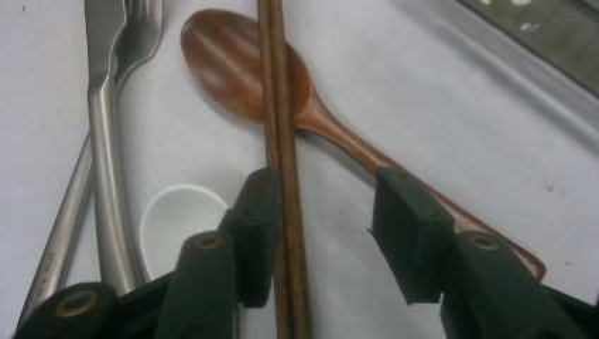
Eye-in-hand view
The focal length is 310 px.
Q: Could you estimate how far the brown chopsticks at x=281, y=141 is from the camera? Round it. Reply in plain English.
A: Seen from the camera, the brown chopsticks at x=281, y=141 lies at a depth of 13 centimeters.
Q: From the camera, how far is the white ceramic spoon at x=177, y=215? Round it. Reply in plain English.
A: The depth of the white ceramic spoon at x=177, y=215 is 12 centimeters.
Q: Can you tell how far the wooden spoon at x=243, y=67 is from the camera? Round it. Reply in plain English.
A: The wooden spoon at x=243, y=67 has a depth from the camera of 13 centimeters.
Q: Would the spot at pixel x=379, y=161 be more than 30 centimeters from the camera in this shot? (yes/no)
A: no
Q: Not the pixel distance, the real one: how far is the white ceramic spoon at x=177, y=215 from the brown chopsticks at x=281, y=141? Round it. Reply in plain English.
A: As the crow flies, the white ceramic spoon at x=177, y=215 to the brown chopsticks at x=281, y=141 is 5 centimeters.
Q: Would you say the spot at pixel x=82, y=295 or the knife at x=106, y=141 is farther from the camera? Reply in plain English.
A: Depth comparison of the spot at pixel x=82, y=295 and the knife at x=106, y=141: the farther is the knife at x=106, y=141.
